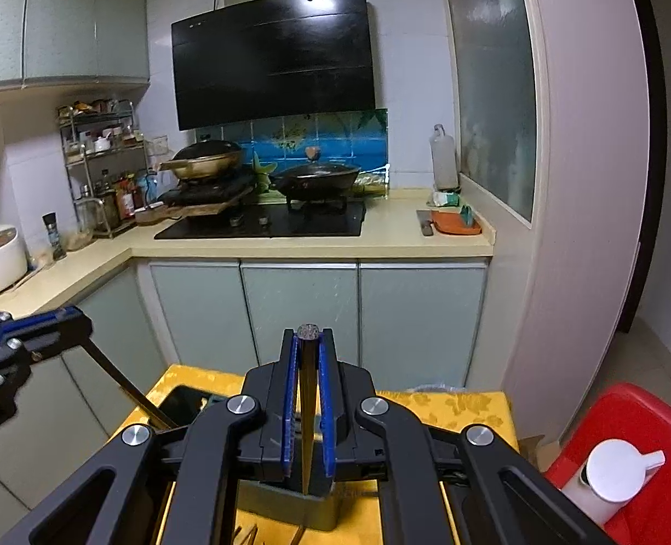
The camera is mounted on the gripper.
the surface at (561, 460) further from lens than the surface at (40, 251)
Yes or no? No.
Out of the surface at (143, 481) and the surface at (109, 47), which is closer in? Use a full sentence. Of the surface at (143, 481) and the surface at (109, 47), the shallower in depth is the surface at (143, 481).
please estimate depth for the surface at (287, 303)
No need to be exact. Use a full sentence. The surface at (287, 303) lies at roughly 106 centimetres from the camera.
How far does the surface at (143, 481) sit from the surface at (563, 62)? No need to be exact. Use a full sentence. The Euclidean distance from the surface at (563, 62) to the surface at (143, 481) measures 76 centimetres.
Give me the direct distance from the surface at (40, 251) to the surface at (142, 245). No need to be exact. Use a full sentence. A straight line from the surface at (40, 251) to the surface at (142, 245) would be 46 centimetres long.
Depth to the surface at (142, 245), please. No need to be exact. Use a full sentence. From where the picture was taken, the surface at (142, 245) is about 106 centimetres away.
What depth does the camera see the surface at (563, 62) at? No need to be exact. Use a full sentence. Measured from the camera, the surface at (563, 62) is 44 centimetres away.
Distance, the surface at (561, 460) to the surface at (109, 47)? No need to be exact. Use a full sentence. Measured in 3D, the distance from the surface at (561, 460) to the surface at (109, 47) is 212 centimetres.
